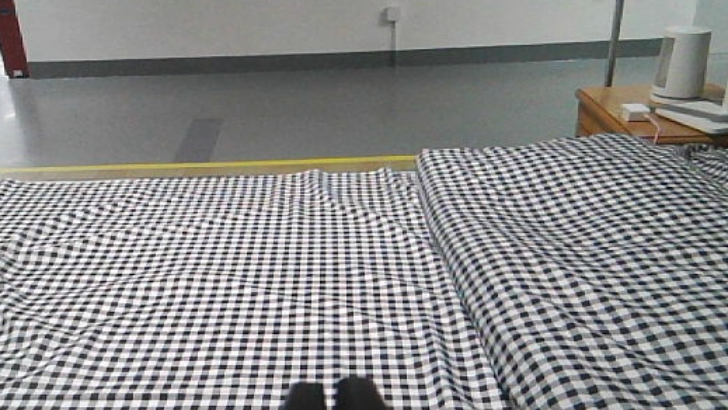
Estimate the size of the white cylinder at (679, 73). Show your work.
Real size ≈ 18.5 cm
Endpoints: (676, 98), (685, 27)
Apparent size = √((685 − 676)² + (98 − 27)²) = 72 px
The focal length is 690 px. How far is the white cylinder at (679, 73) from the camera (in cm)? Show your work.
Depth = focal length × real size / apparent size = 690 × 18.5 / 72 = 177.3 cm
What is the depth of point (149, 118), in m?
3.97
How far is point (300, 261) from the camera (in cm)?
115.2
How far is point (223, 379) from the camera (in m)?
0.87
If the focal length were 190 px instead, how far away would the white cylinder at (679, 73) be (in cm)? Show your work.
Depth = focal length × real size / apparent size = 190 × 18.5 / 72 = 48.8 cm
